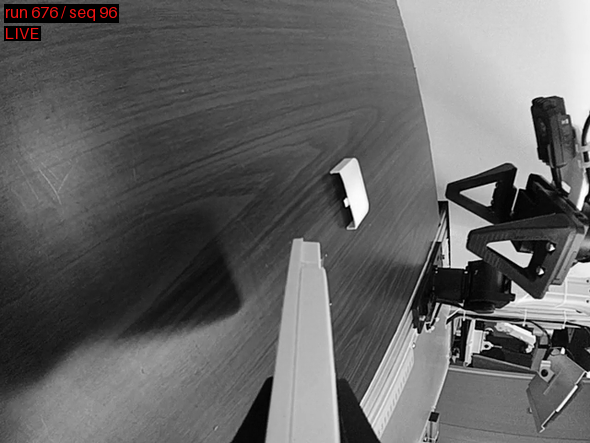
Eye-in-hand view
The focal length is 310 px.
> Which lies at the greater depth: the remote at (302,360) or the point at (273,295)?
Between the remote at (302,360) and the point at (273,295), the greater distance from the camera belongs to the point at (273,295).
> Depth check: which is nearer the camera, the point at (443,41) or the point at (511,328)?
Depth-wise, of the point at (443,41) and the point at (511,328), the nearer is the point at (443,41).
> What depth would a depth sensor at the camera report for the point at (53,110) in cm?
The distance from the camera to the point at (53,110) comes out to 8.7 centimetres.
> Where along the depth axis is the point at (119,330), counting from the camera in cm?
The point at (119,330) is at a depth of 11.2 centimetres.
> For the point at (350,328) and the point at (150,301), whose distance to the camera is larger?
For the point at (350,328) versus the point at (150,301), the deeper object is the point at (350,328).
